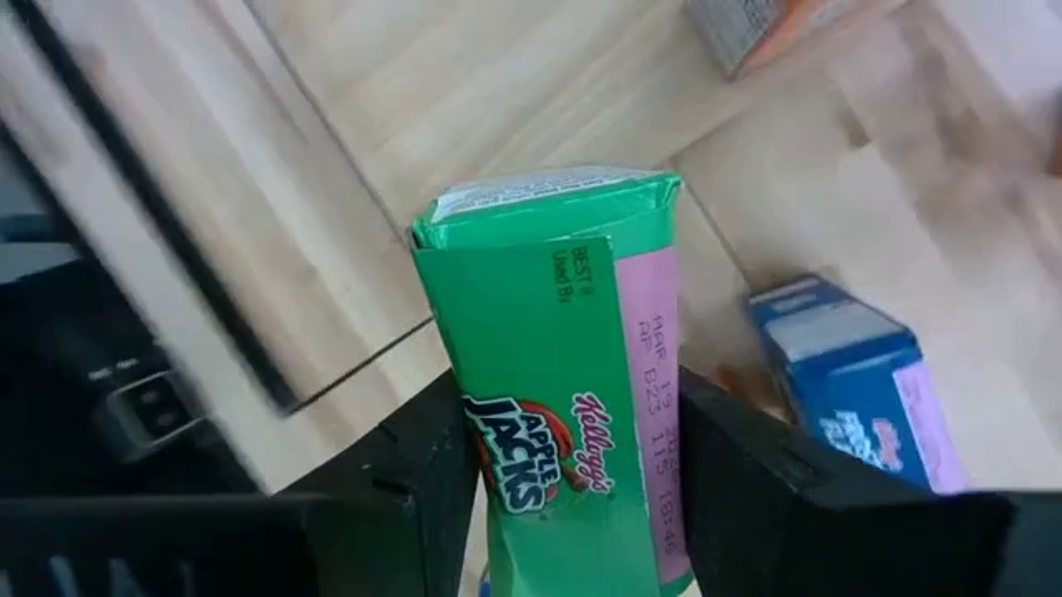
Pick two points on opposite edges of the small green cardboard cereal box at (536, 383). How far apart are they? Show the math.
Actual size ≈ 3.4 cm
Endpoints: (461, 386), (675, 379)
Size in pixels = √((675 − 461)² + (386 − 379)²) = 214 px
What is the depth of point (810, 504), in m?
0.058
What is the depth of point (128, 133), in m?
0.368
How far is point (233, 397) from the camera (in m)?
0.392
